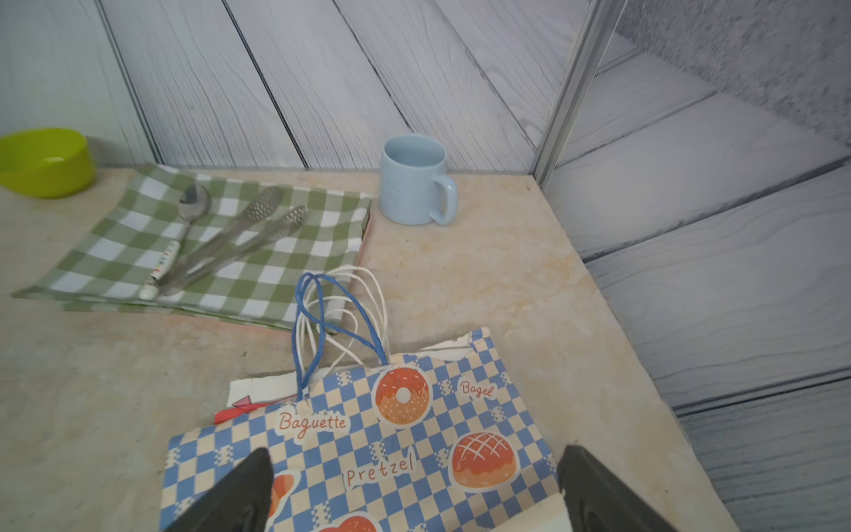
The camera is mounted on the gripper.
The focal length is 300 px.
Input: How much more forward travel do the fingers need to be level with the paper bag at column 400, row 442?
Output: 10.0 cm.
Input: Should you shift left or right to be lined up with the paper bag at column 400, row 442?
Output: Left.
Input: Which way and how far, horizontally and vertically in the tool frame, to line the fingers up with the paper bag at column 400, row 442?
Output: 1.8 cm to the left, then 12.8 cm down.
